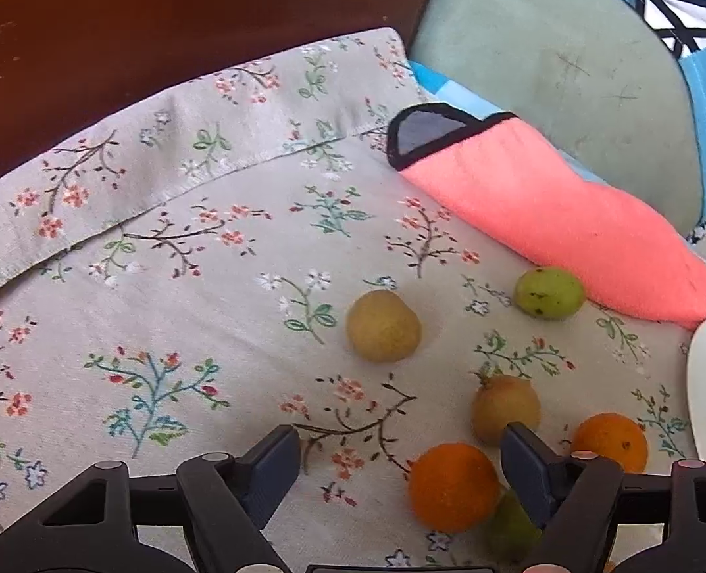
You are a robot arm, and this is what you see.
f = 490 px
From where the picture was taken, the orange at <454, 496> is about 14 centimeters away.
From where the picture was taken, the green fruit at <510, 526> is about 14 centimeters away.
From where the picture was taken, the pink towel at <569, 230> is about 26 centimeters away.
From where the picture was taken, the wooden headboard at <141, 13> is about 20 centimeters away.
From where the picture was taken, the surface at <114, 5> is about 19 centimeters away.
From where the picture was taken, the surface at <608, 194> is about 29 centimeters away.
